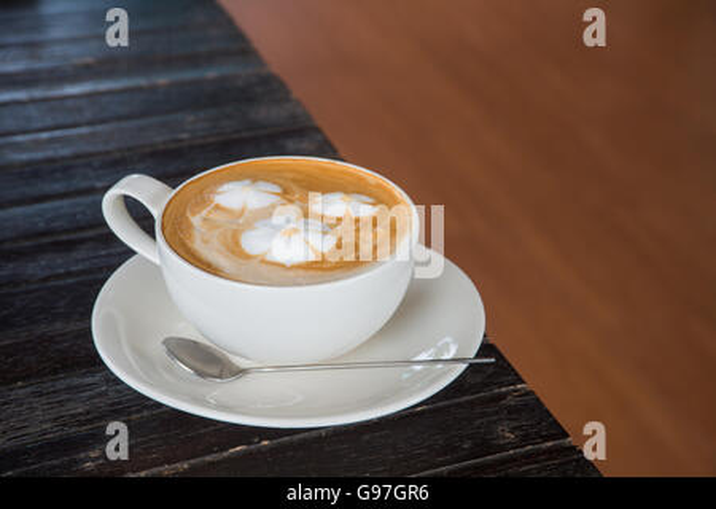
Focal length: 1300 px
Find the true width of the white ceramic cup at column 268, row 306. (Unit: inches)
It's about 4.3 inches across.
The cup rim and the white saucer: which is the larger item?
Going with the white saucer.
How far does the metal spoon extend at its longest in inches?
close to 5.0 inches
